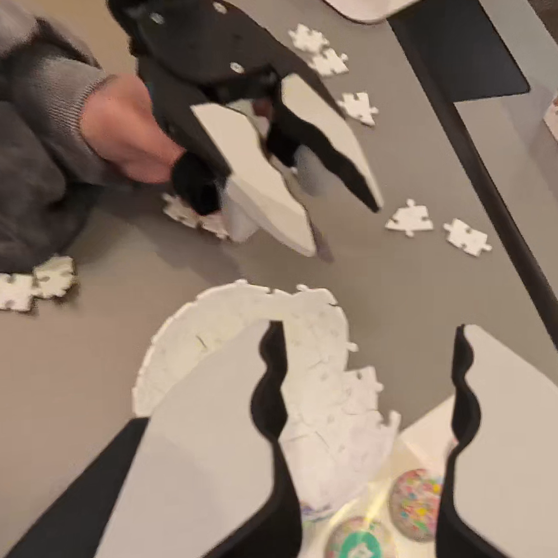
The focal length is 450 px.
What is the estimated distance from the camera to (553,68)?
0.481 metres

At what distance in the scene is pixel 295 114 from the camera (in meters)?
0.287

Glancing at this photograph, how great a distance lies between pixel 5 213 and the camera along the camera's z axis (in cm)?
34.1

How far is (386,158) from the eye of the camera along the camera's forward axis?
1.363 ft

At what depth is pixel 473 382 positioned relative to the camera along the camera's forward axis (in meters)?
0.090

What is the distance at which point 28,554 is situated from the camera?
0.220ft

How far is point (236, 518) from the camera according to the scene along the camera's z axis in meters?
0.067

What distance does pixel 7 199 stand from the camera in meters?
0.337
